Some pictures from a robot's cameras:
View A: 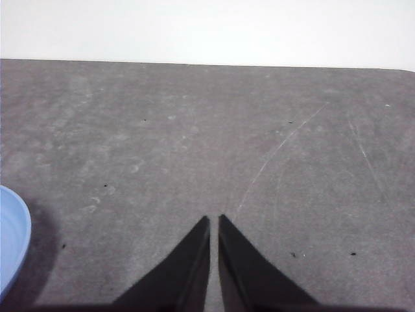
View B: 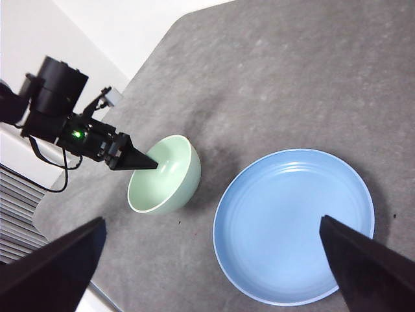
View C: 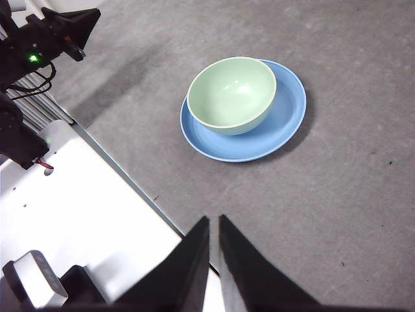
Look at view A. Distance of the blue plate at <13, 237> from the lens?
Approximately 24.5 cm
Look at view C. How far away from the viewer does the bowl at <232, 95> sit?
Approximately 48.4 cm
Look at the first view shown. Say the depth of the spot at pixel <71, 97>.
Approximately 50.8 cm
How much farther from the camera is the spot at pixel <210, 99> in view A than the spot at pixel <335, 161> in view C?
12.9 cm
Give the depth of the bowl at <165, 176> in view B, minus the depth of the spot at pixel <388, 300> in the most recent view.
20.0 cm
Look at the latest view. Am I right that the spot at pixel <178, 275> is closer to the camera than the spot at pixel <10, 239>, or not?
Yes
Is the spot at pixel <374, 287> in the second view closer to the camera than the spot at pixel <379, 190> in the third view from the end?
Yes
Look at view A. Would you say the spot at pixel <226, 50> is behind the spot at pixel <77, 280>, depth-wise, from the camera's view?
Yes
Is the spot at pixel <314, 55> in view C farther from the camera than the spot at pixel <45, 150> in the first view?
Yes
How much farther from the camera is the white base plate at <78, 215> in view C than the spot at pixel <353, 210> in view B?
12.6 cm
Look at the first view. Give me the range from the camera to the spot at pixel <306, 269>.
Approximately 24.3 cm
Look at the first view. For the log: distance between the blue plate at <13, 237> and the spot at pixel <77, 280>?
Approximately 7.1 cm
